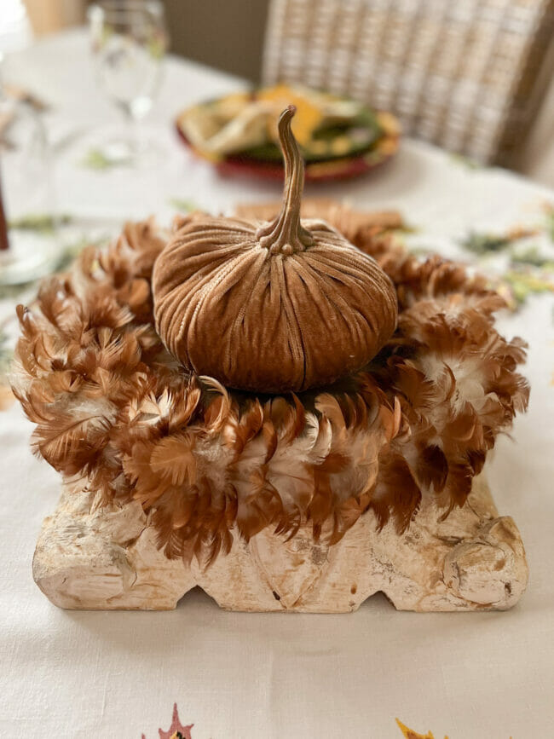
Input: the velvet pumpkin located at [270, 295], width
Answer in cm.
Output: 15 cm
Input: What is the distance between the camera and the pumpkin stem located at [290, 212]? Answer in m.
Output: 0.68 m
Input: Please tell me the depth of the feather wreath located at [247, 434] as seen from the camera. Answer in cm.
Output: 65 cm
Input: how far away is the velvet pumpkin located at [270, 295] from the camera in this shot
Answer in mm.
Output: 680 mm
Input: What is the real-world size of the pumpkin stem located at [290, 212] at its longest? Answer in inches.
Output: 4 in
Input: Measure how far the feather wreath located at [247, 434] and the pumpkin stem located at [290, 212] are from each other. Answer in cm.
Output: 14 cm
